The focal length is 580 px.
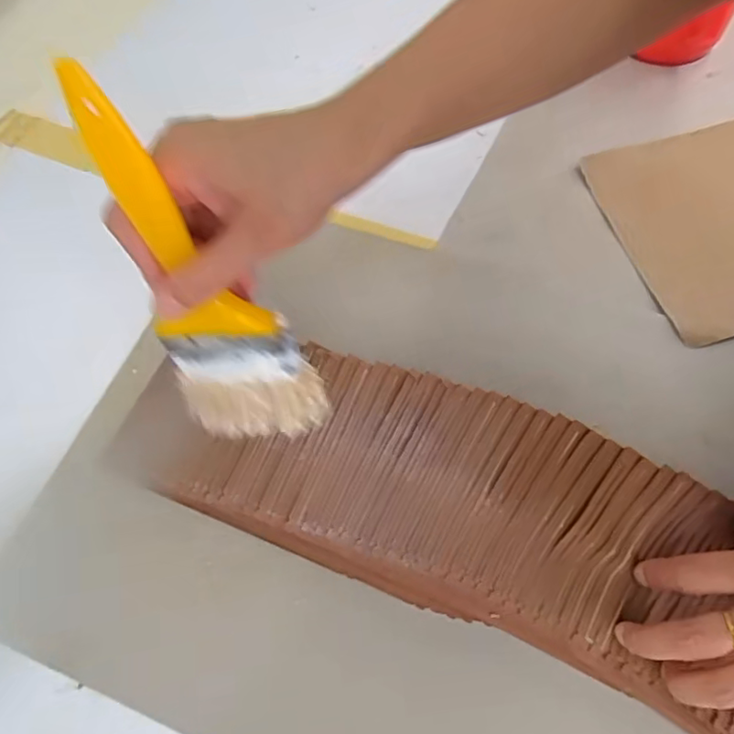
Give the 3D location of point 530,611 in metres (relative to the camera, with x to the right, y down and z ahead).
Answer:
(0.091, 0.137, 0.326)

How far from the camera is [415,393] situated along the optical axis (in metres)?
0.366

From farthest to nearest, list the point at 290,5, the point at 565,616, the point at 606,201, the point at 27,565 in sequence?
the point at 290,5
the point at 606,201
the point at 27,565
the point at 565,616

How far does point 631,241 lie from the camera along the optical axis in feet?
1.517

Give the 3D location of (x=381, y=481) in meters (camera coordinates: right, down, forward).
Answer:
(0.009, 0.070, 0.357)

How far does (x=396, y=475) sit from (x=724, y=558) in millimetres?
174

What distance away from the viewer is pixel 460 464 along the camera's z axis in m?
0.354

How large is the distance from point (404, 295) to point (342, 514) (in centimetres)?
18.6

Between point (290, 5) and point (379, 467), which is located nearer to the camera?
point (379, 467)

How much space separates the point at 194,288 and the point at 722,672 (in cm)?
29.8

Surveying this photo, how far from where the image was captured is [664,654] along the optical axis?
284 mm

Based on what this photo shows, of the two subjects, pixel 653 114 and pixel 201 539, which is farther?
pixel 653 114

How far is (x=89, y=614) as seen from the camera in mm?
352

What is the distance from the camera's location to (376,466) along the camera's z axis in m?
0.360

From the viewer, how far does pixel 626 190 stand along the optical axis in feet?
1.581

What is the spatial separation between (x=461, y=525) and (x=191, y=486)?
0.175 metres

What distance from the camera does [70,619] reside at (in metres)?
0.350

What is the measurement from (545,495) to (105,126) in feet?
0.951

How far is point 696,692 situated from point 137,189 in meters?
0.339

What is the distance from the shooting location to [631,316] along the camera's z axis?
1.435 feet

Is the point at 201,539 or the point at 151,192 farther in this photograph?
the point at 201,539

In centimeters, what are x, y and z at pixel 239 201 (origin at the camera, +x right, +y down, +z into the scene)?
(-5.6, -7.2, 25.5)

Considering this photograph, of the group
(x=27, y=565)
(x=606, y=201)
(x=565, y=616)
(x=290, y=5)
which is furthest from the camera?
(x=290, y=5)
